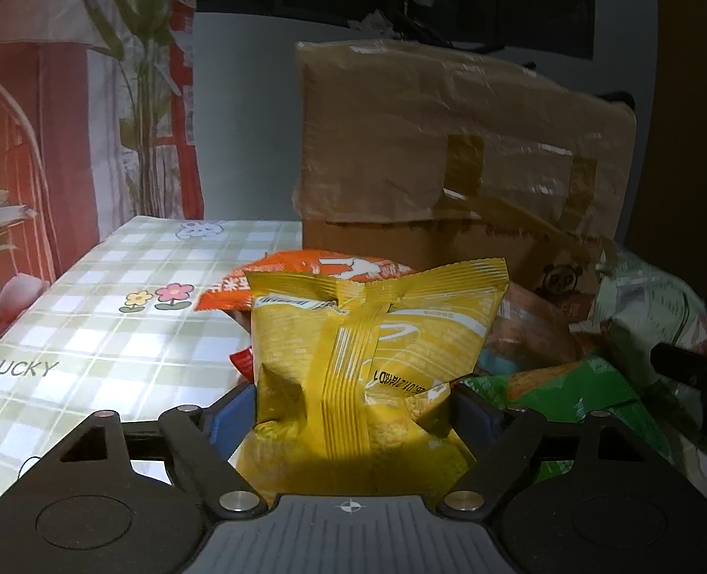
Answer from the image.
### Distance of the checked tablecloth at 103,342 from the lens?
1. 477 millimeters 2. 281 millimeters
2

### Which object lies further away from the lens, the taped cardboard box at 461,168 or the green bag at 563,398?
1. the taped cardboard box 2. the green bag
1

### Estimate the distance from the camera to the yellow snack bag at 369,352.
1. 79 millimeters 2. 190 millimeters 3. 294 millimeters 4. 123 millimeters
4

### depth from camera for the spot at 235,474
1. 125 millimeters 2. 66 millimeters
2

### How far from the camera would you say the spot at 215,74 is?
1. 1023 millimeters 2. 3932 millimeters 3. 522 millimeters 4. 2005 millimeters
1

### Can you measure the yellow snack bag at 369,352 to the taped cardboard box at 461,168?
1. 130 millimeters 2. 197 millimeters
2

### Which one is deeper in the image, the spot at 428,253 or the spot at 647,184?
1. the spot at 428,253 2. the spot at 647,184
2

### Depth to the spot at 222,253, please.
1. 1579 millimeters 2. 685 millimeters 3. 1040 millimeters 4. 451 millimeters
4

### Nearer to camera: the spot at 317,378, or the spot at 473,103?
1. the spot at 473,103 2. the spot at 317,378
2

